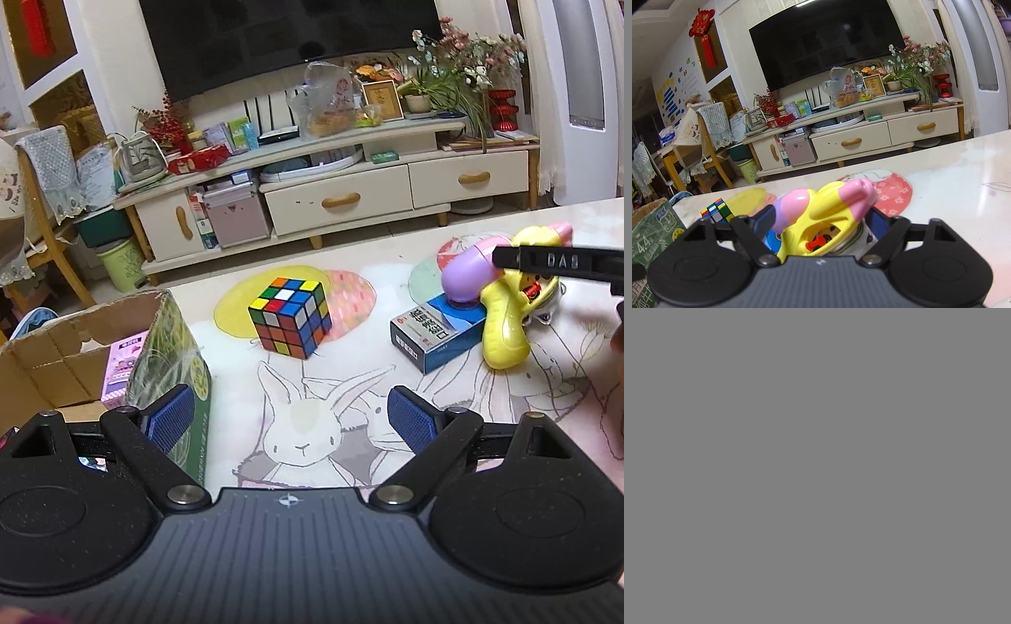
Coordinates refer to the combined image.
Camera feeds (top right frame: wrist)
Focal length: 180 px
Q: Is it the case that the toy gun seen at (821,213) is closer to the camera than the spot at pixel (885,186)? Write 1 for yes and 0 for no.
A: 1
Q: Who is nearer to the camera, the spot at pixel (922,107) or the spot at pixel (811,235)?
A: the spot at pixel (811,235)
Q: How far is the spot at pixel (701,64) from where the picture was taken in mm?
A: approx. 1361 mm
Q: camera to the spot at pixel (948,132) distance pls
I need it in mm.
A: approx. 913 mm
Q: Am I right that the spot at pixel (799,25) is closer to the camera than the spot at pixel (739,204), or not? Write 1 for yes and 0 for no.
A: 0
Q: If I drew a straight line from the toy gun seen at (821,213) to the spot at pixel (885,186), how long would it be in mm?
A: approx. 153 mm
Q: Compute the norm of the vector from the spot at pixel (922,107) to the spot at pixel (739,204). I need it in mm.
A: approx. 1090 mm
